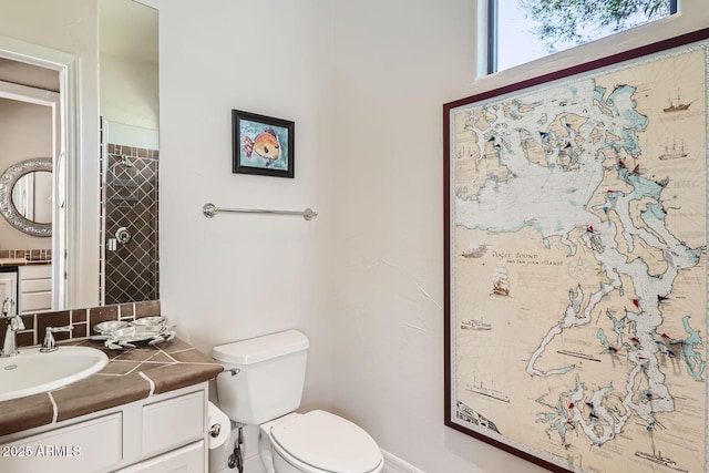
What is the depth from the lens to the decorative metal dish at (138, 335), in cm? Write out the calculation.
Opposite edges: (90, 339), (174, 330)
Actual span parallel to the image plane ≈ 30.0 cm
Apparent span = sqrt((174 - 90)^2 + (339 - 330)^2) = 84 px
Focal length ≈ 380 px
Depth = focal length * actual span / apparent span = 380 * 30.0 / 84 = 135.7 cm
